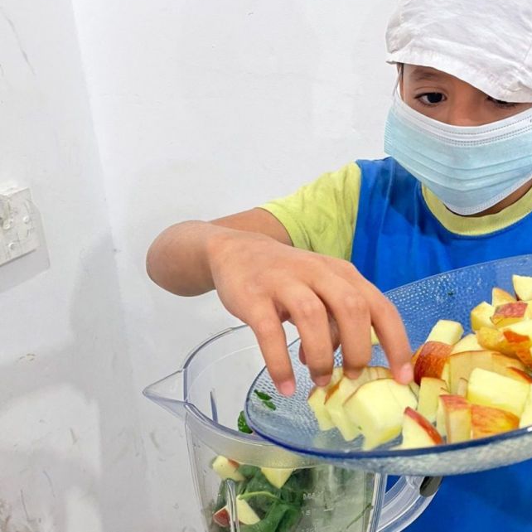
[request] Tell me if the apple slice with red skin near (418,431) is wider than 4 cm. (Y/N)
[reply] N.
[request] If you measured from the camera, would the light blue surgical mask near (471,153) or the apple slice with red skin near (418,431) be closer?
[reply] The apple slice with red skin.
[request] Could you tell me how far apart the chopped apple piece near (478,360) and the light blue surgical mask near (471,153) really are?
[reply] 19.8 cm.
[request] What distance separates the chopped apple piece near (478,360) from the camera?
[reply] 62.1 cm.
